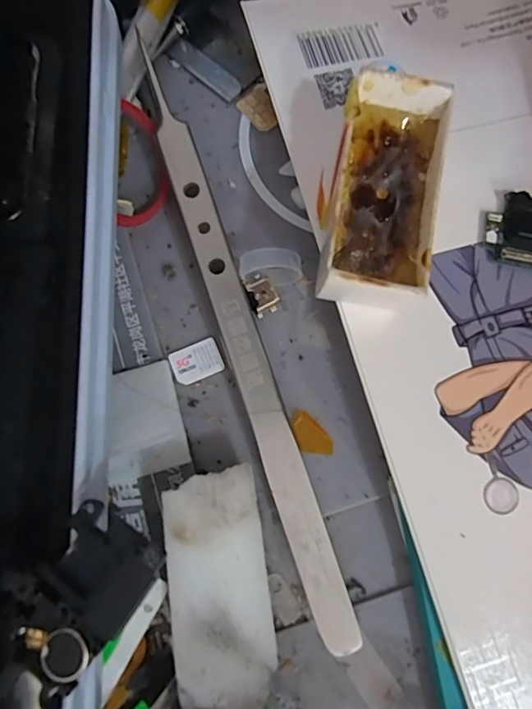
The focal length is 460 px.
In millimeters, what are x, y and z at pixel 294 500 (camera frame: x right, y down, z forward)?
(7, 34, 106)

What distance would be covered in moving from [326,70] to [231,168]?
34 millimetres

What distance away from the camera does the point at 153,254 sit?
124 mm

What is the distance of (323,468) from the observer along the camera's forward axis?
0.111m

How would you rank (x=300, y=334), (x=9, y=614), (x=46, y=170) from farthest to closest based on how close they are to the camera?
(x=300, y=334) → (x=46, y=170) → (x=9, y=614)

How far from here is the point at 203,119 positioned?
0.429 feet

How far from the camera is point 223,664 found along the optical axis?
0.089 metres

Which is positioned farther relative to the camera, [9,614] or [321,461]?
[321,461]

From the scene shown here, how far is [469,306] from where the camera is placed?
0.109 m

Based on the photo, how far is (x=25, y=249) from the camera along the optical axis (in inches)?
3.60

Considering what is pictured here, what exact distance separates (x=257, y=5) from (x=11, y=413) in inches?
4.64

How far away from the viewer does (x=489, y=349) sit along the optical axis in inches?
4.22

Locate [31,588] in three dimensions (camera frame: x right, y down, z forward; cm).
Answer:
(-3.9, 3.9, 7.6)

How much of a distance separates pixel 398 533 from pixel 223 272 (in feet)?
0.245

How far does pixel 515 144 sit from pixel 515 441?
0.247 feet

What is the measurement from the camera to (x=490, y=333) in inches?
4.25

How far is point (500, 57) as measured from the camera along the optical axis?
12.4cm

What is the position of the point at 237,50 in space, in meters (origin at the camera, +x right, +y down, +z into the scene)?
(-0.008, -0.089, 0.134)

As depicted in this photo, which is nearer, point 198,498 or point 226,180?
point 198,498

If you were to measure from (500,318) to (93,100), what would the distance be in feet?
0.334

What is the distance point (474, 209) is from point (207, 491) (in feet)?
0.306

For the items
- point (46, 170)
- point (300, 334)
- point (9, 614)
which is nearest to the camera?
point (9, 614)
